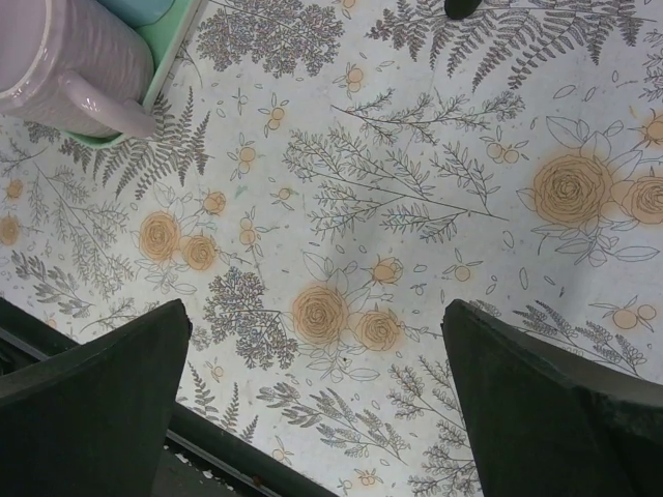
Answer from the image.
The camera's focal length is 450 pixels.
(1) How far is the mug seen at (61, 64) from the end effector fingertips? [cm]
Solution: 24.7
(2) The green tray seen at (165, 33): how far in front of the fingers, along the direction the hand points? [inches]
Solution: 11.1
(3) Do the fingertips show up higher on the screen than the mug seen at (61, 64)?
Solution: no
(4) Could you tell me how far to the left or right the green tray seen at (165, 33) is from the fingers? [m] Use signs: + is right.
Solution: -0.121
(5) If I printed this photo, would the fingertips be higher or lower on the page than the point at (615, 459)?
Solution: higher
